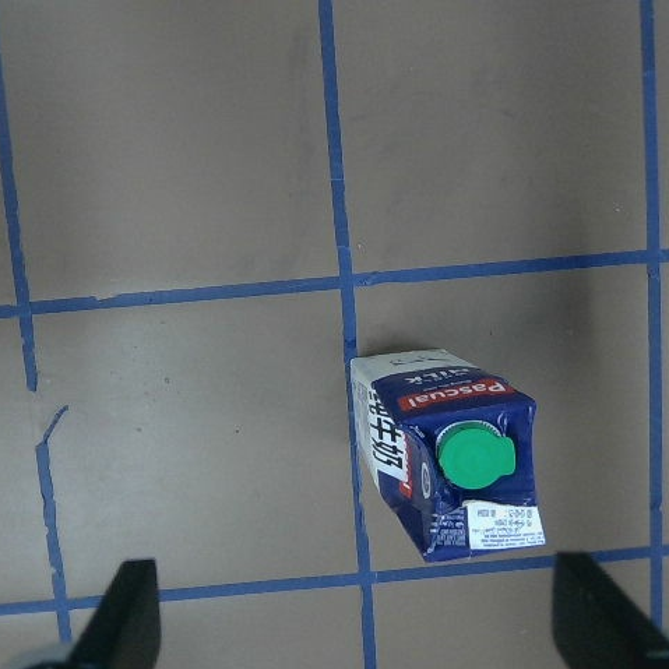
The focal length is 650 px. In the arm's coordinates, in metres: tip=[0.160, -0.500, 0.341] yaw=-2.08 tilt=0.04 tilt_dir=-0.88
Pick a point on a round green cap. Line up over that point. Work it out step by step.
Round green cap: at (475, 454)
Going straight down, the gripper lands at: (314, 384)
Offset right in the image ≈ 0.072 m
Offset up in the image ≈ -0.010 m
Image right, in the arm's axes = (cos(yaw), sin(yaw)) = (cos(-2.08), sin(-2.08)) = (-0.487, -0.873)
Image up, in the arm's axes = (-sin(yaw), cos(yaw)) = (0.873, -0.487)
Move = offset right · image right + offset up · image up = 0.072 · (-0.487, -0.873) + (-0.010) · (0.873, -0.487) = (-0.044, -0.058) m
New position = tip + move = (0.160, -0.500) + (-0.044, -0.058) = (0.116, -0.558) m
Distance to move = √((-0.044)² + (-0.058)²) = 0.073 m
Lined up already (within 0.02 m)? 0.073 ≥ 0.02, so no
